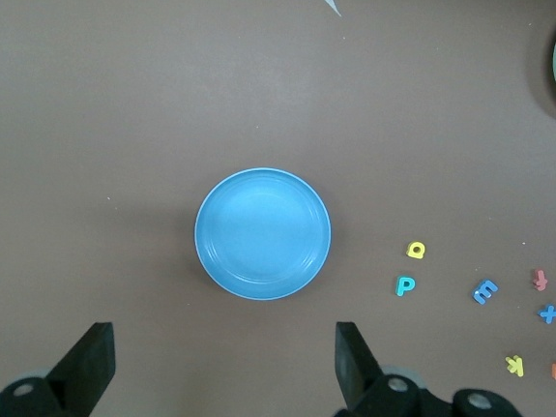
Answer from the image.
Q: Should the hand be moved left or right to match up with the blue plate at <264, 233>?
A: right
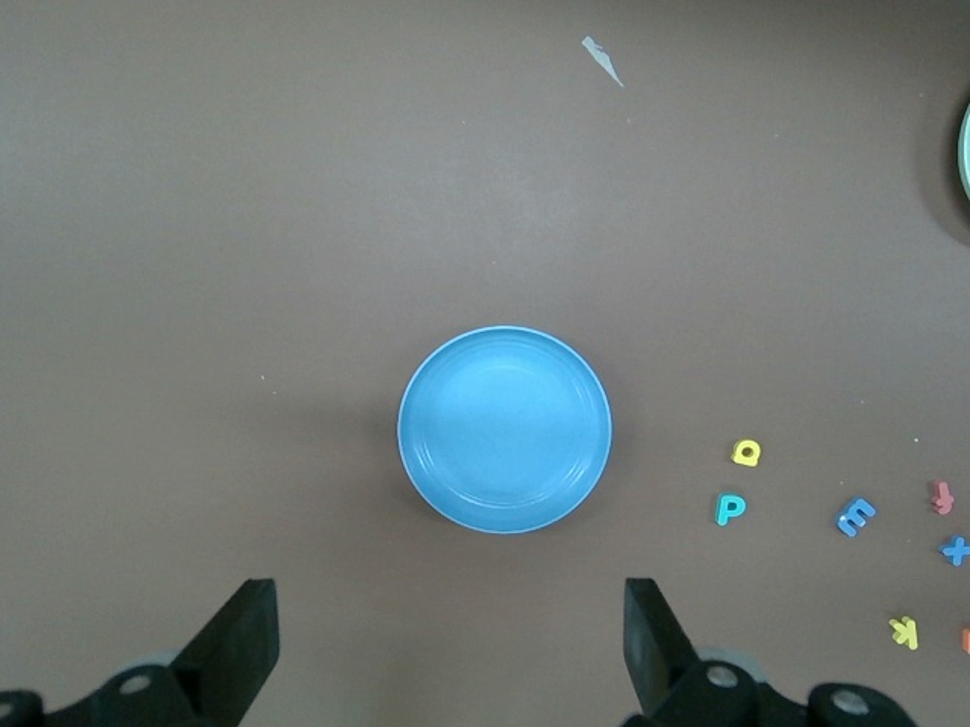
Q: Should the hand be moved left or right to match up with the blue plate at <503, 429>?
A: right
